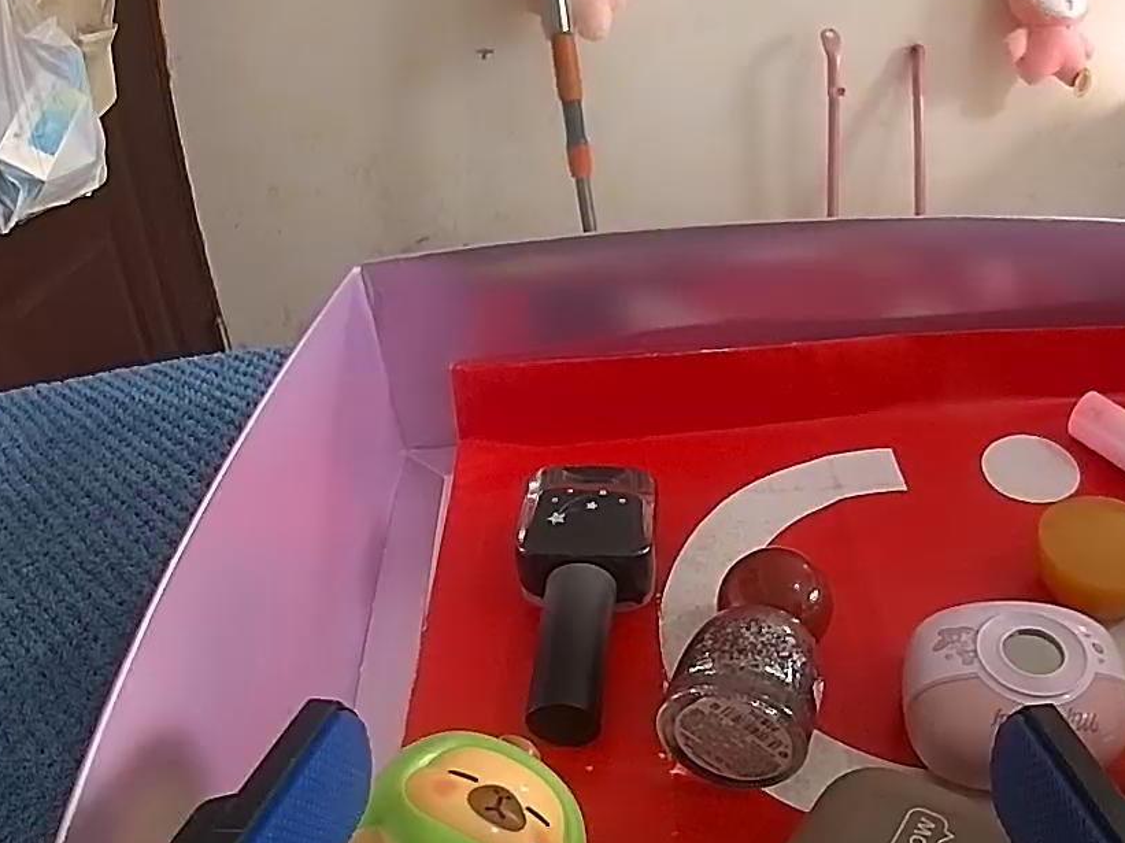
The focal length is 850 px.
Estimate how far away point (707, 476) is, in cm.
25.4
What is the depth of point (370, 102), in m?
1.175
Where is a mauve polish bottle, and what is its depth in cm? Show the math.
Pixel: (739, 709)
Edge pixels: (688, 643), (819, 691)
Apparent size = sqrt((819 - 688)**2 + (691 - 643)**2) = 140 px
True size ~ 2.8 cm
Distance from the camera = focal length * true size / apparent size = 850 * 2.8 / 140 = 17.0 cm
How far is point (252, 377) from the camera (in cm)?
32.5
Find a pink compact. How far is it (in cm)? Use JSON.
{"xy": [983, 660], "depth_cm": 16.2}
